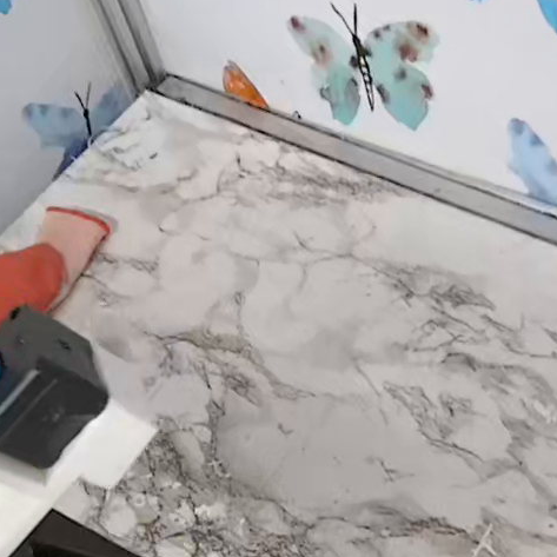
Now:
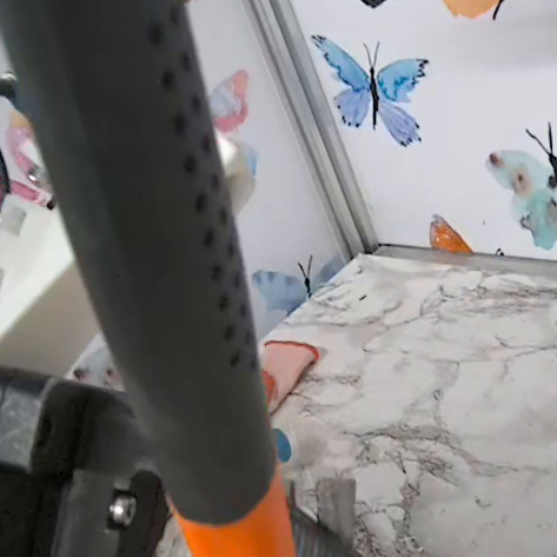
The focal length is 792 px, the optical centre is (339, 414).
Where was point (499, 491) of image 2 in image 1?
[299, 417]
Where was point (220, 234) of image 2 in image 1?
moved
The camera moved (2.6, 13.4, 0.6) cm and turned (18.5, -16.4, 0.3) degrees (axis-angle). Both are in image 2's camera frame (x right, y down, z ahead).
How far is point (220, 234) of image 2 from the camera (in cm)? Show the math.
In image 1: it moved, so can't triangulate
Depth ≈ 7.9 cm
